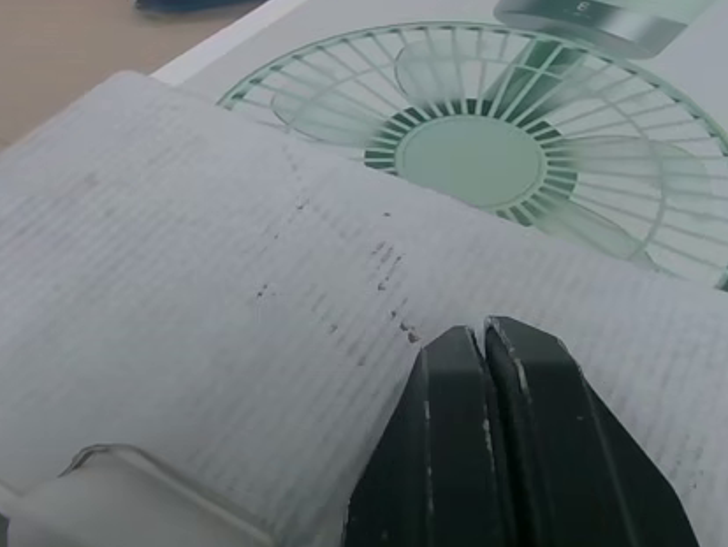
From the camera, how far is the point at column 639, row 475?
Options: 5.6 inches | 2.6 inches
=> 2.6 inches
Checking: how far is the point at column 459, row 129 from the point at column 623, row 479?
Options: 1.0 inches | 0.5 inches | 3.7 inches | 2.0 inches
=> 3.7 inches
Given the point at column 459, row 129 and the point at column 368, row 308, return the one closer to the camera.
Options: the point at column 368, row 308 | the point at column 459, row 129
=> the point at column 368, row 308
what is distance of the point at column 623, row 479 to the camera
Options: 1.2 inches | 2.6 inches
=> 2.6 inches
